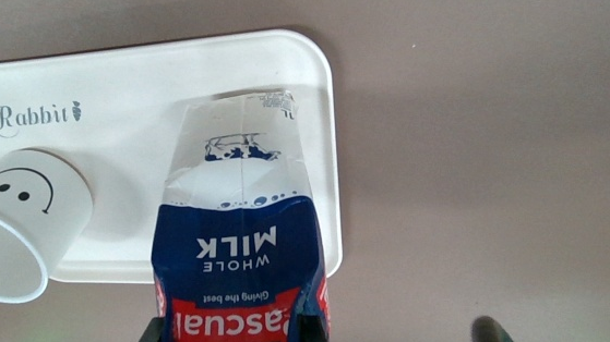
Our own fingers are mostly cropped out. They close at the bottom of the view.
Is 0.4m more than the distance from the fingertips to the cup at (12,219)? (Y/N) Y.
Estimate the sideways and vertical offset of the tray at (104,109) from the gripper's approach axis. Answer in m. 0.105 left, 0.096 up
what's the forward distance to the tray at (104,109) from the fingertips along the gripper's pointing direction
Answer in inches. 6.3
